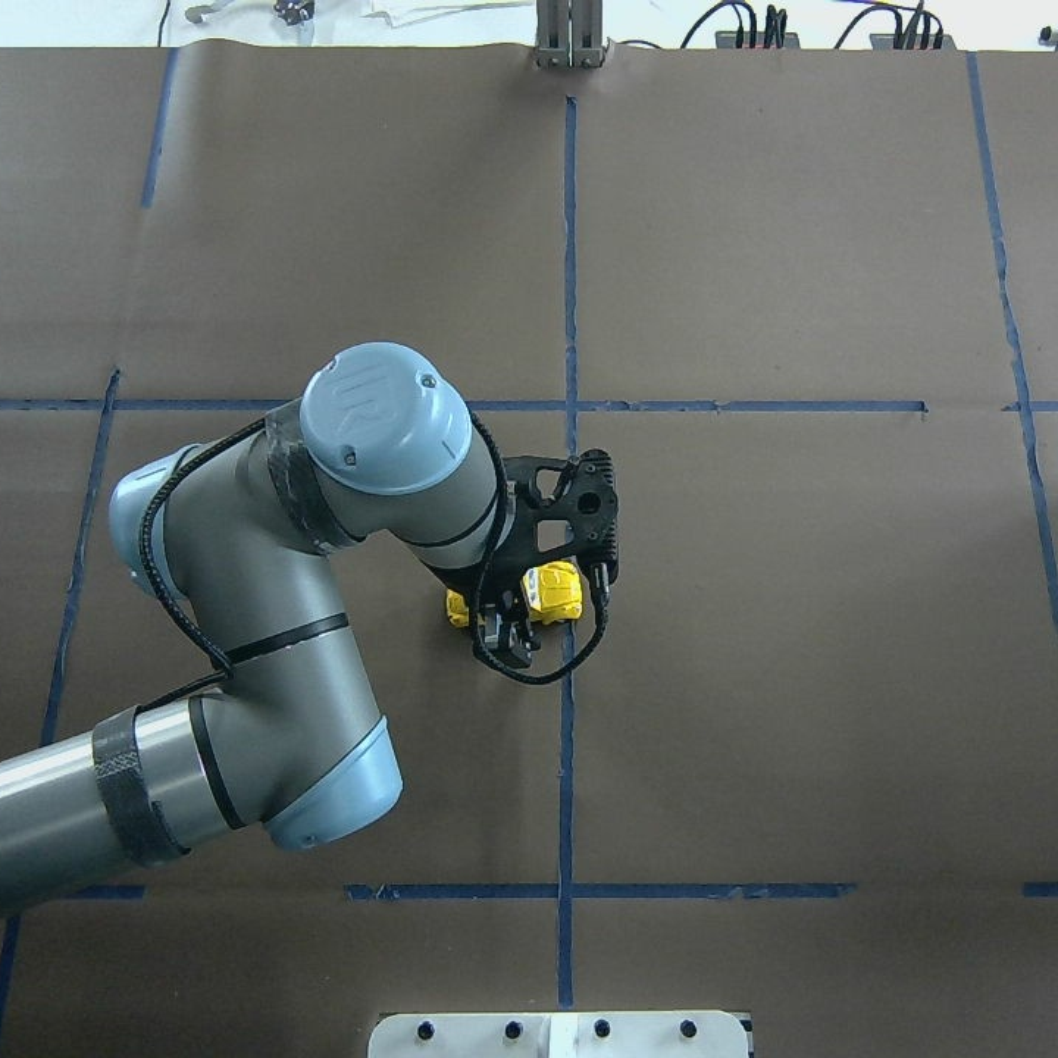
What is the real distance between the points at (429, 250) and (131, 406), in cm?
29.8
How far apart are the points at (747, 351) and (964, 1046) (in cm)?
57.3
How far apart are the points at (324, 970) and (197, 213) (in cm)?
68.0
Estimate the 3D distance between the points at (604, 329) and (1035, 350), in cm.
38.8
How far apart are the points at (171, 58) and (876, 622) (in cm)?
87.4
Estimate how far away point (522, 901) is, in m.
0.755
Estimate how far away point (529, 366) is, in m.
0.913
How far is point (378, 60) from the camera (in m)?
1.032
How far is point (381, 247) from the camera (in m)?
0.953
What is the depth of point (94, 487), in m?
0.865
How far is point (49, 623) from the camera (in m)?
0.822
